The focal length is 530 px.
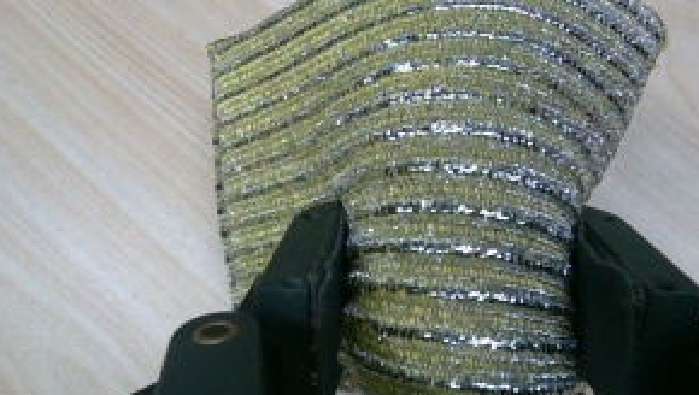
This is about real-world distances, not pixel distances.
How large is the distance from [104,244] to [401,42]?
0.12 meters

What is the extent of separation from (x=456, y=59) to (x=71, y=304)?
13.9cm

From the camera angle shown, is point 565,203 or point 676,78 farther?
point 676,78

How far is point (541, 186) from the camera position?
3.32 inches

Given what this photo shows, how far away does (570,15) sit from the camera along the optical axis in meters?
0.09

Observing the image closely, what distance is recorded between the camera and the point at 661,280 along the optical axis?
0.07 meters

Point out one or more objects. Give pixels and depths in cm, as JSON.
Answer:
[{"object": "sponge", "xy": [444, 150], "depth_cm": 8.5}]

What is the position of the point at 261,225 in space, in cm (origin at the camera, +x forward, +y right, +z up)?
(11.7, -1.9, -0.6)

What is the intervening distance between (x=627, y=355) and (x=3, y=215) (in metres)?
0.18

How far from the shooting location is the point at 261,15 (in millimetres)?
183

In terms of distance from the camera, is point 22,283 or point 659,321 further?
point 22,283

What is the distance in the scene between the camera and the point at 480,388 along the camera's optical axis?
3.06 inches

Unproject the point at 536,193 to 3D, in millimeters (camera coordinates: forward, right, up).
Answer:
(84, 31, 1)

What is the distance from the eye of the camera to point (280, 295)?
7.2cm

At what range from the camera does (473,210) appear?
0.08 m

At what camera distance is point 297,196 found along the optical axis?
10.8 centimetres

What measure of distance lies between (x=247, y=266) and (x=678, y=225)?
0.12 metres
